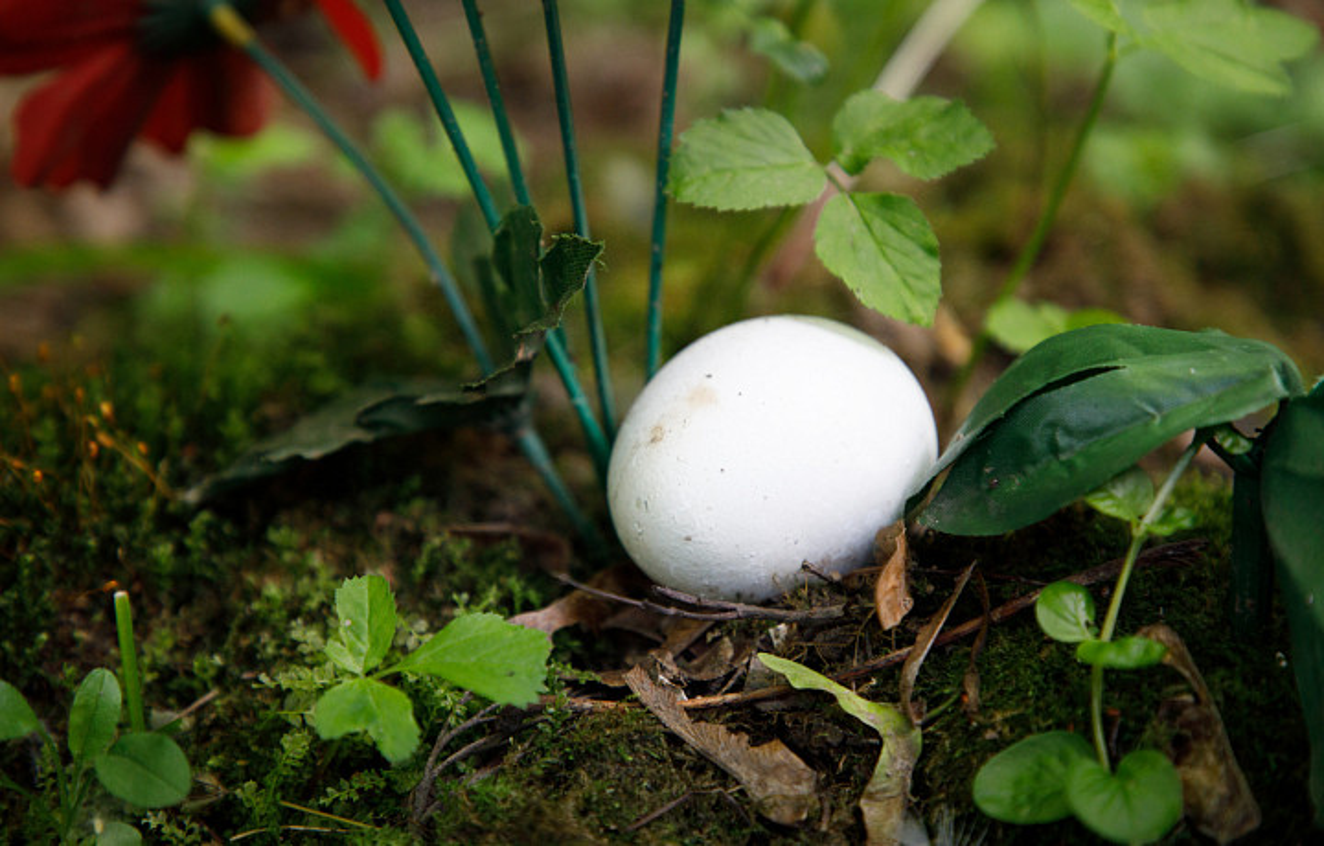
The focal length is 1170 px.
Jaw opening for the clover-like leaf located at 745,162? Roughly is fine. 17 mm
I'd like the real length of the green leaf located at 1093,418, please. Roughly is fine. 58 mm
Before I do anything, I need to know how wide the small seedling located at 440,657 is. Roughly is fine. 34 mm
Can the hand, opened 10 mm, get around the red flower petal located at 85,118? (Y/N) N
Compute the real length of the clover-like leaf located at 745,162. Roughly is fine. 25 mm
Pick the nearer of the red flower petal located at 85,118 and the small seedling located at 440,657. the small seedling
